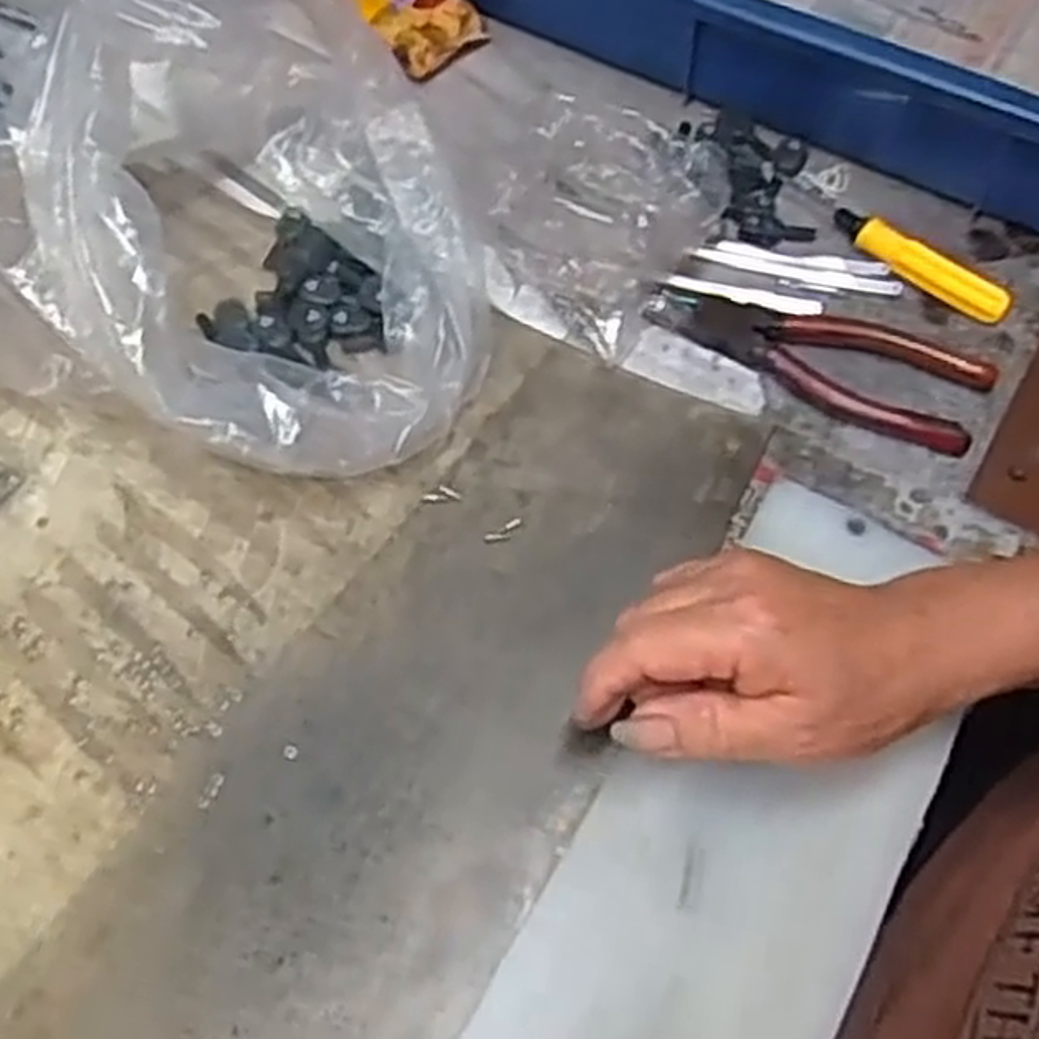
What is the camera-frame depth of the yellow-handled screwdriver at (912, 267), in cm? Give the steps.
Edges: (832, 216), (1010, 313)
True size across the line of sight ≈ 9.0 cm
Size in pixels = √((1010 - 832)² + (313 - 216)²) = 203 px
Focal length ≈ 1180 px
Distance = focal length × true size / size in pixels = 1180 × 9.0 / 203 = 52.3 cm
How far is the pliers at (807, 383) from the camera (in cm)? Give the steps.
Edges: (663, 319), (963, 426)
True size across the line of sight ≈ 13.6 cm
Size in pixels = √((963 - 663)² + (426 - 319)²) = 319 px
Distance = focal length × true size / size in pixels = 1180 × 13.6 / 319 = 50.3 cm
